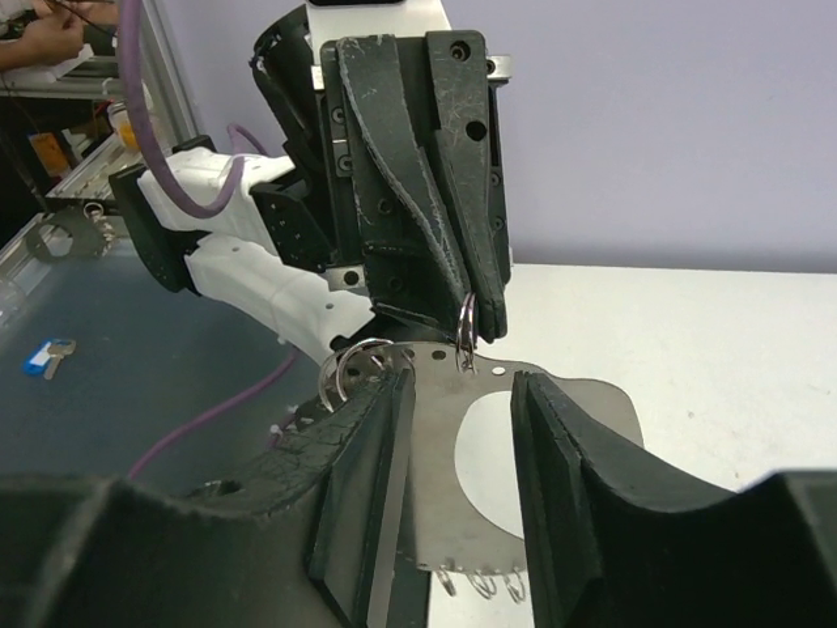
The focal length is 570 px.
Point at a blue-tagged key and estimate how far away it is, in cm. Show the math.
Pixel: (43, 357)
Opposite edges: (34, 375), (64, 339)
Size in the image = √((64 − 34)² + (375 − 339)²) = 47 px
True size ≈ 4.8 cm
Distance from the camera = focal length × true size ÷ size in the image = 570 × 4.8 ÷ 47 = 58.2 cm
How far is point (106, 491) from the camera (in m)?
0.035
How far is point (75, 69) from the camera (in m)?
1.055
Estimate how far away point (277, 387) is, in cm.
57.7
